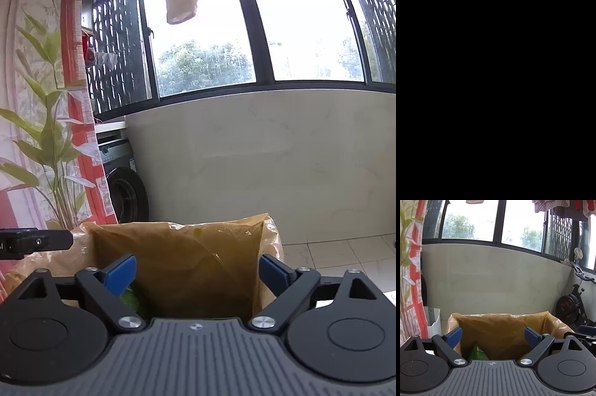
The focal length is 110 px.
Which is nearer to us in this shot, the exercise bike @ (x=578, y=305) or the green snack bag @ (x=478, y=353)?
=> The green snack bag.
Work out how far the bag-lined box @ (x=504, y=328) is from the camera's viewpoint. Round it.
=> 31 cm.
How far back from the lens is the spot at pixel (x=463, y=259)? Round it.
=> 119 cm.
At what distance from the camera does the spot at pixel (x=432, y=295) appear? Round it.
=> 121 cm.
